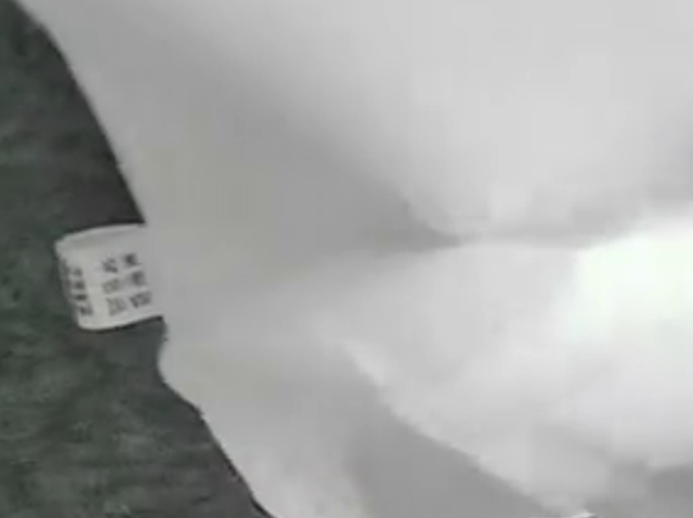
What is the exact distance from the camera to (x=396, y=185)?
0.143 metres

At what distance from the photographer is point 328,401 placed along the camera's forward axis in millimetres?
156

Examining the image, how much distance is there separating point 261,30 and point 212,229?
2.9cm

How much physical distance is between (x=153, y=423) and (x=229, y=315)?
2.6cm

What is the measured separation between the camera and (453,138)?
139mm

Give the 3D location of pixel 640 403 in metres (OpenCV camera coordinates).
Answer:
(0.040, 0.020, 0.148)

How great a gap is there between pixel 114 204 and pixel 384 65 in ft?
0.137

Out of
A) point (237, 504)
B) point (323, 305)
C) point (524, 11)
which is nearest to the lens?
point (524, 11)

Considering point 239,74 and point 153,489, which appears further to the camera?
point 153,489

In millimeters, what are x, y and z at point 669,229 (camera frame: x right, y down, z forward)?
(41, -4, 140)

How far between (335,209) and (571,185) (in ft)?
0.101

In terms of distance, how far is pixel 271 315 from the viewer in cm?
15.4

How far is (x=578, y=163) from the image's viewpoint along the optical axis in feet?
0.457

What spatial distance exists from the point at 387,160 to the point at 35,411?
6.9 centimetres

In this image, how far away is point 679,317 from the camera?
0.142 metres

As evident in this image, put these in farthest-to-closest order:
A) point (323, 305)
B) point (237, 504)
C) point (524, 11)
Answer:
point (237, 504) > point (323, 305) > point (524, 11)

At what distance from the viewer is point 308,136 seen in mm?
142

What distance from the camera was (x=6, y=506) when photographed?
0.181 metres

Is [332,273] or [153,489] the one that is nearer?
[332,273]

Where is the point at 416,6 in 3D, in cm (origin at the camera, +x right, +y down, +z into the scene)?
(0.8, -2.9, 13.2)

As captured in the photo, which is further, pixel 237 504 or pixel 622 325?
pixel 237 504

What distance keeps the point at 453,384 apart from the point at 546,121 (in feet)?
0.122

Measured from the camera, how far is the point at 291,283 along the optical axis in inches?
5.99
